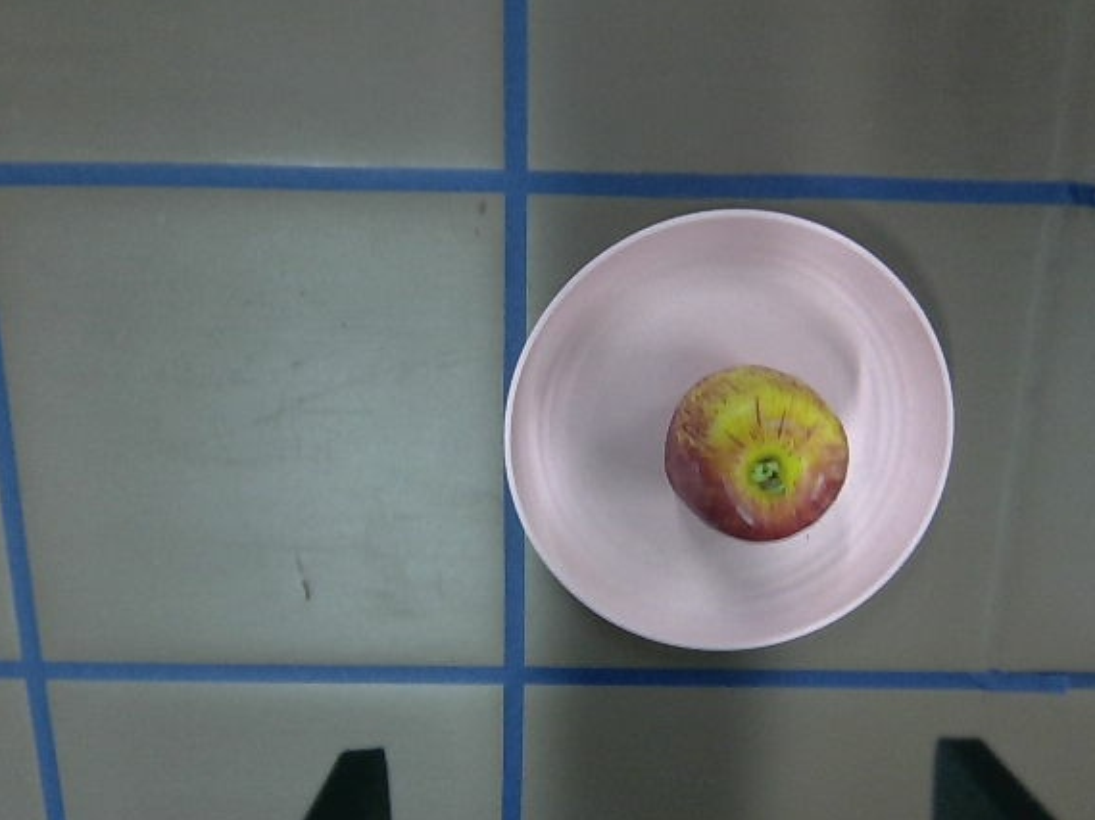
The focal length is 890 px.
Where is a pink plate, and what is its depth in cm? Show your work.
Position in the image: (705, 292)
Endpoints: (506, 429), (951, 429)
Span in the image = 951 - 506 = 445 px
Real span ≈ 19.6 cm
Distance from the camera = focal length · real span / span in the image = 890 · 19.6 / 445 = 39.2 cm
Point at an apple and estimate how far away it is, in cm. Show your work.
Position in the image: (757, 446)
Endpoints: (691, 388), (820, 517)
Span in the image = √((820 - 691)² + (517 - 388)²) = 182 px
Real span ≈ 7.3 cm
Distance from the camera = focal length · real span / span in the image = 890 · 7.3 / 182 = 35.7 cm
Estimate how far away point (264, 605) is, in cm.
43.8
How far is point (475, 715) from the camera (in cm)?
45.4
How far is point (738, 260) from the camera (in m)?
0.388
